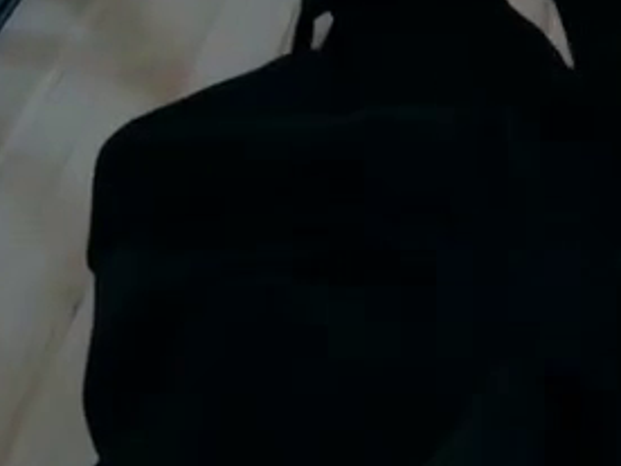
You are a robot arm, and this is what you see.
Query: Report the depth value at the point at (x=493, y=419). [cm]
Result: about 7.8 cm
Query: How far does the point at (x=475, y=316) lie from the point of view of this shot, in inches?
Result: about 8.2 in
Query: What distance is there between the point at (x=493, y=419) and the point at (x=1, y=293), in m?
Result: about 0.305 m
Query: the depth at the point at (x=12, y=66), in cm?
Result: about 46.1 cm
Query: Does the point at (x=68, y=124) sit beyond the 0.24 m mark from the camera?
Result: yes
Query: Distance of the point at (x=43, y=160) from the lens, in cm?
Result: about 39.5 cm
